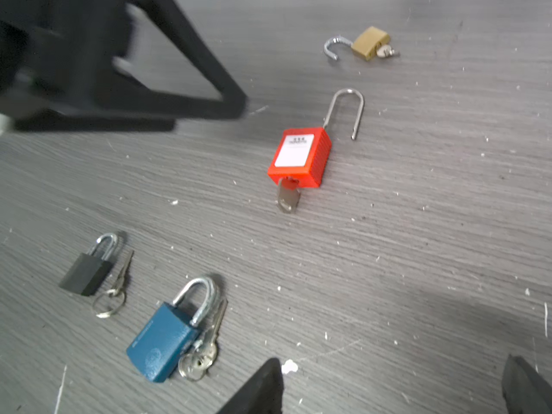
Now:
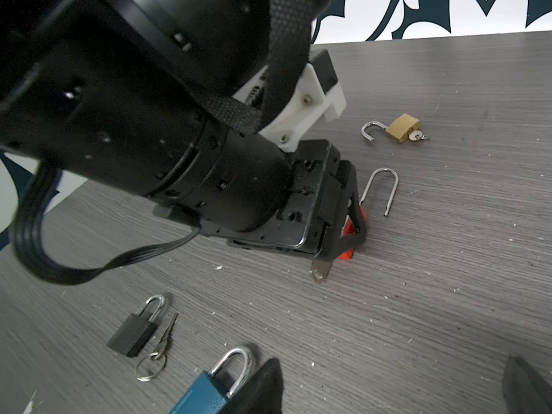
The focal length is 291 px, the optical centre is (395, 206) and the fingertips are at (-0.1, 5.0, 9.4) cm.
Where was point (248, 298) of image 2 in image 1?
[207, 230]
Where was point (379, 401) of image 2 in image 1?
[347, 317]
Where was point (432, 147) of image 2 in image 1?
[402, 63]
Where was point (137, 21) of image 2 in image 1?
out of view
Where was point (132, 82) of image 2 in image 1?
out of view
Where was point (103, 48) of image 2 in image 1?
out of view
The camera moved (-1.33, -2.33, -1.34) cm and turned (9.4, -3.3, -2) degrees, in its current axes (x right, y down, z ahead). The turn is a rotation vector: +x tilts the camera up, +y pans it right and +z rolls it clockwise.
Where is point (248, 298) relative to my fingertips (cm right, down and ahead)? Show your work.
In image 1: (207, 230)
Lens distortion: small, but non-square pixels can throw off triangulation
Estimated depth ≈ 26.4 cm
Right of the camera ≈ -13.4 cm
Down from the camera ≈ 7.8 cm
From the fingertips = (right, down, depth) - fingertips = (-13.4, 7.8, 26.4) - (-0.1, 5.0, 9.4) = (-13.3, 2.8, 17.0) cm
Between the fingers? no
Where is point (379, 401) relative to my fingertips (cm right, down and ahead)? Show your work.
In image 1: (347, 317)
Lens distortion: small, but non-square pixels can throw off triangulation
Estimated depth ≈ 18.8 cm
Right of the camera ≈ -1.0 cm
Down from the camera ≈ 11.9 cm
From the fingertips = (right, down, depth) - fingertips = (-1.0, 11.9, 18.8) - (-0.1, 5.0, 9.4) = (-0.9, 6.9, 9.4) cm
Between the fingers? no
